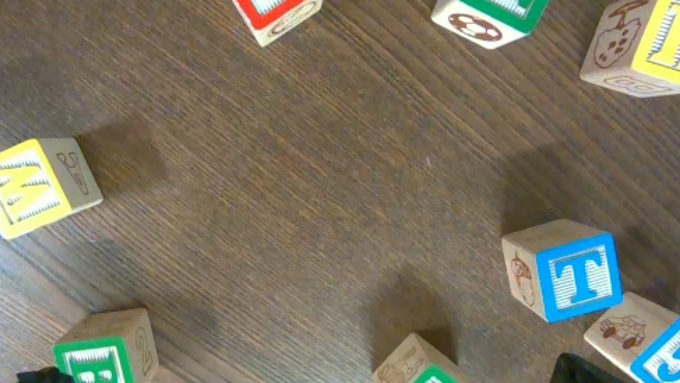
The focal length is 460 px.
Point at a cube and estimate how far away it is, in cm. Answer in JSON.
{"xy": [35, 182], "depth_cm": 16.8}
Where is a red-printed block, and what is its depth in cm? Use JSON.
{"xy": [277, 0], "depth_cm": 15.5}
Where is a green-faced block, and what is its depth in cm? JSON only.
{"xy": [106, 354], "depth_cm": 18.1}
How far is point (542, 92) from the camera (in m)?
0.191
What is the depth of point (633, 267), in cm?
20.6
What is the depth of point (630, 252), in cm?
20.5
